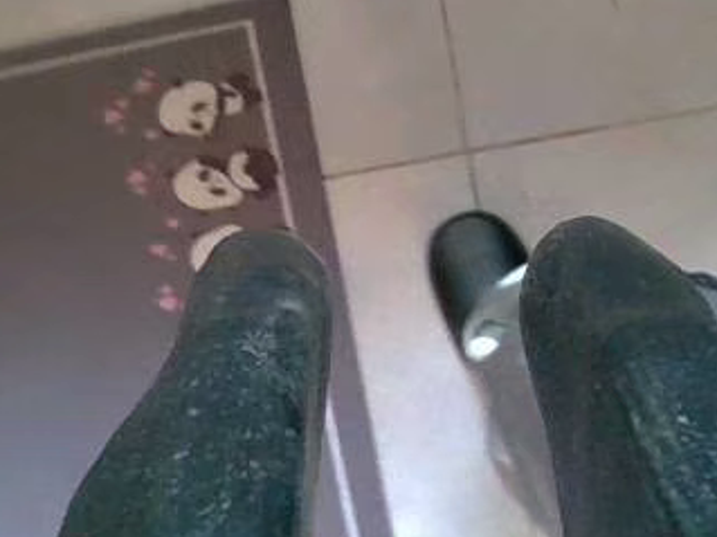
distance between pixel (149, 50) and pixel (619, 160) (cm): 32.5
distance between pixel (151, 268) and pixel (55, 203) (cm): 8.1
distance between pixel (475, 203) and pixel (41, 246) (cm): 30.2
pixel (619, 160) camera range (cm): 60.9
